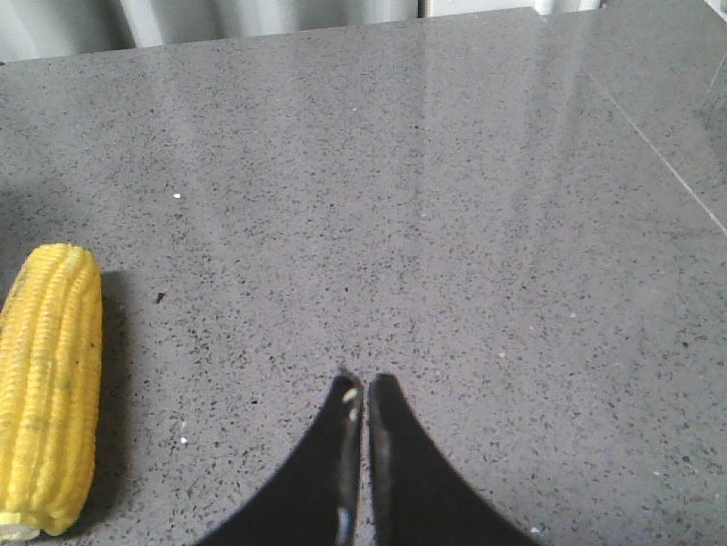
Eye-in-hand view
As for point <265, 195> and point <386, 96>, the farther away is point <386, 96>.
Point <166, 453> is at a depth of 26.6 cm.
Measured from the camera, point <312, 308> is 32.6 cm away.
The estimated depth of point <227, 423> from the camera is 27.6 cm.
